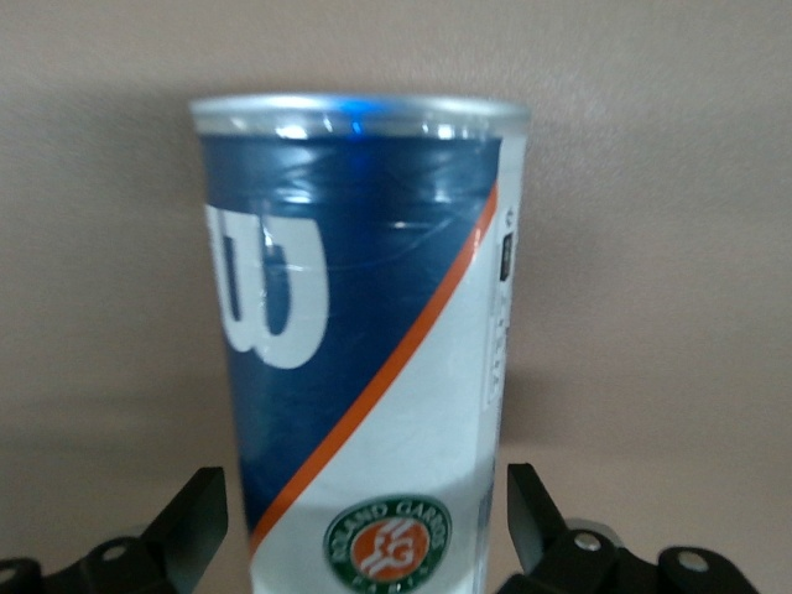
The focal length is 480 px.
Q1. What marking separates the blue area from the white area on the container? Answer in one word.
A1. Stripe

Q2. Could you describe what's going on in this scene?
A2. A blue and white cylindrical container with an orange stripe and a round green-and-orange logo stands in front of a plain beige background. Two black gripper fingers reach in from the lower left and lower right, on either side of it.

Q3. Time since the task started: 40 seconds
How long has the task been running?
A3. 40 seconds

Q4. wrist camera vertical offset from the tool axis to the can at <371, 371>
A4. Up 2.0in

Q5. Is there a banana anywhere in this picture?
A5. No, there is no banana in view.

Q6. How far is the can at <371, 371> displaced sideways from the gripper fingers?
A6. Right 0.2in

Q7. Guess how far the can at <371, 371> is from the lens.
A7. 4.0in

